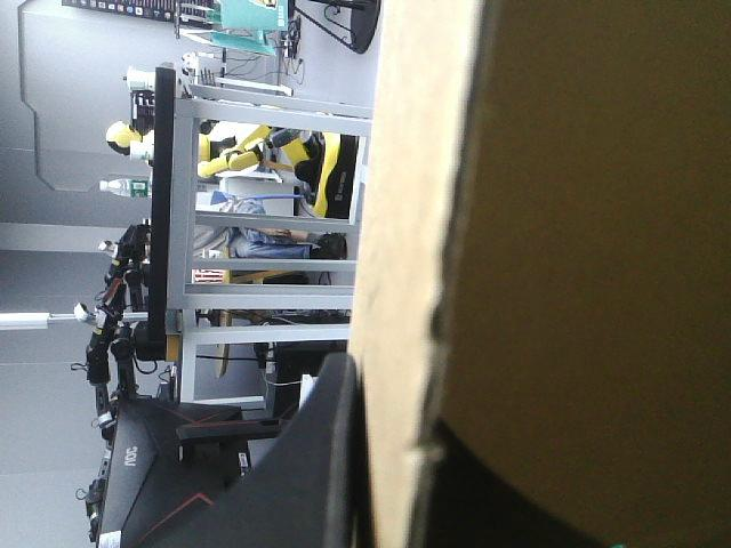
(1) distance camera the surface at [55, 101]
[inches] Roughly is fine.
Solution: 192 inches
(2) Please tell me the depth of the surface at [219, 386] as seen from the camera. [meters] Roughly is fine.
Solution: 2.89 meters
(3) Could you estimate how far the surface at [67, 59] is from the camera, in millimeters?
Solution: 4773 millimeters
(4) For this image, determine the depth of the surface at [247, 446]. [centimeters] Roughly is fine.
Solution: 158 centimeters
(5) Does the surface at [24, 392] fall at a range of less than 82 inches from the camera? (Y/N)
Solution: N
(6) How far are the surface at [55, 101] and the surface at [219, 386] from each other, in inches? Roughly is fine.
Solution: 133 inches
